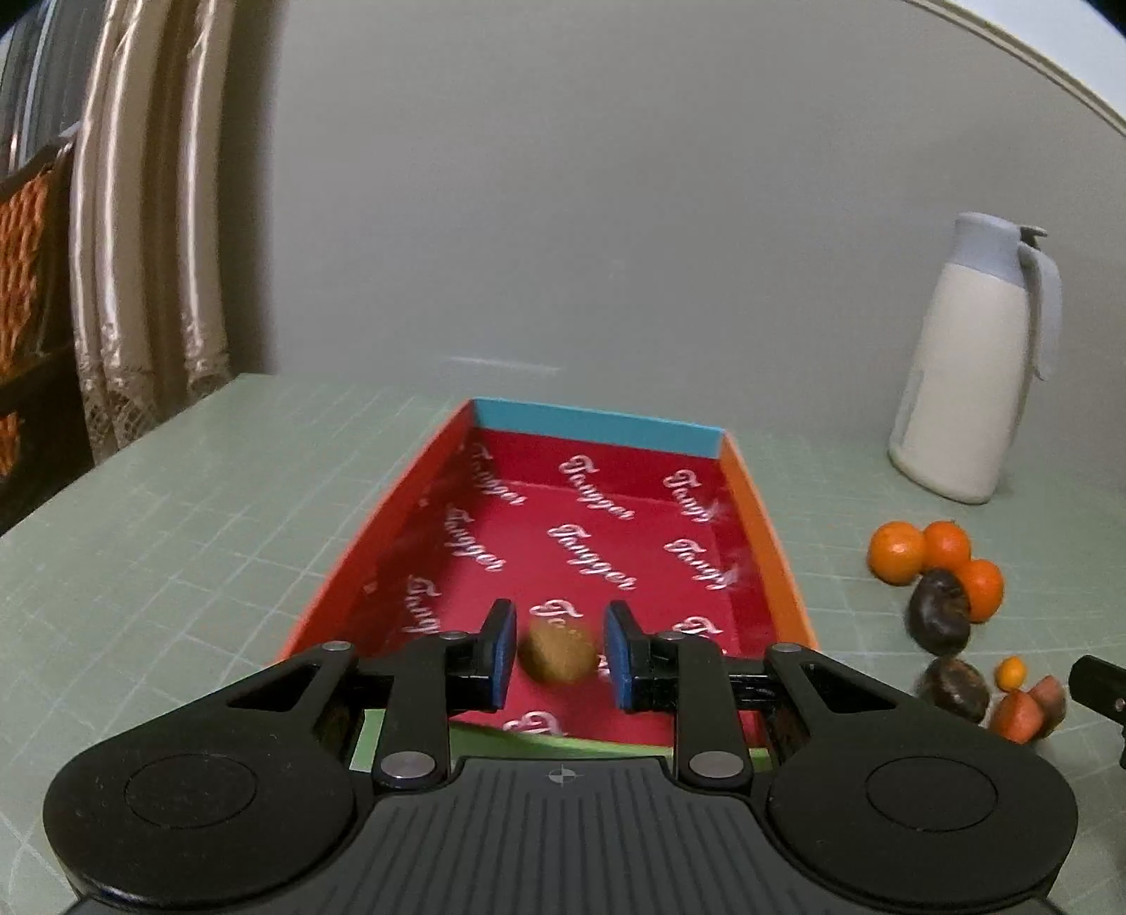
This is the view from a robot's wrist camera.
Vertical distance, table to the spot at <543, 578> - 0.0 inches
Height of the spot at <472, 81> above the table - 12.7 inches
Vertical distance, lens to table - 6.7 inches
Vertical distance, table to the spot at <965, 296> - 7.2 inches
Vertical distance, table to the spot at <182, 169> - 10.1 inches
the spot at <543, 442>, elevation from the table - 1.3 inches
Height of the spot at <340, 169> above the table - 9.0 inches
